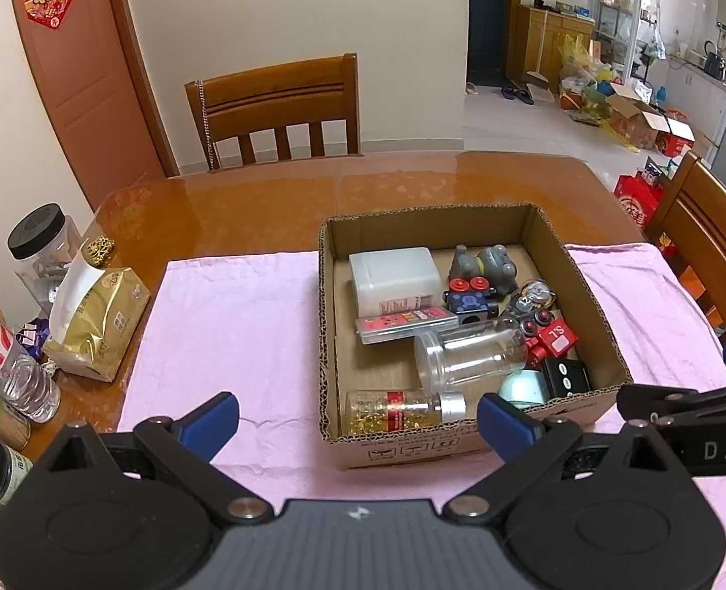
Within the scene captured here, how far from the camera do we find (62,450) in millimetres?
68

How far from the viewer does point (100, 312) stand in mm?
346

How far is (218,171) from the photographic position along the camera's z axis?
0.628 metres

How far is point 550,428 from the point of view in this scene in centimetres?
9.2

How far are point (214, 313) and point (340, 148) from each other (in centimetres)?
190.0

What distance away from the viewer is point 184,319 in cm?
40.5

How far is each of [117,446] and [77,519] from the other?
0.135 feet

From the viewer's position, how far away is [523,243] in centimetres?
43.9

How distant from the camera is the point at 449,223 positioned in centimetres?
41.4

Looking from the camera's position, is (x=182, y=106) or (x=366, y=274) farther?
(x=182, y=106)

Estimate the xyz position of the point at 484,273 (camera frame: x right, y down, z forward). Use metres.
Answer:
(0.123, -0.022, 0.369)

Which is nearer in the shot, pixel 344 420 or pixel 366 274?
pixel 344 420

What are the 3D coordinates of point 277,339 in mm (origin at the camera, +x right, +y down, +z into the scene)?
(-89, 45, 382)

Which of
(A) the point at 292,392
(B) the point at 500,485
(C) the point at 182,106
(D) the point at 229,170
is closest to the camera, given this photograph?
(B) the point at 500,485

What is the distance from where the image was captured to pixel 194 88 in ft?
2.218

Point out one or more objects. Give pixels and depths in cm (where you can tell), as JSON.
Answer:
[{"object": "clear jar", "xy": [469, 354]}, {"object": "gold bottle", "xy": [403, 410], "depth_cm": 26.7}]

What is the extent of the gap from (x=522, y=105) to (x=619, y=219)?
2875mm

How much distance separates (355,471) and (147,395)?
0.755 ft
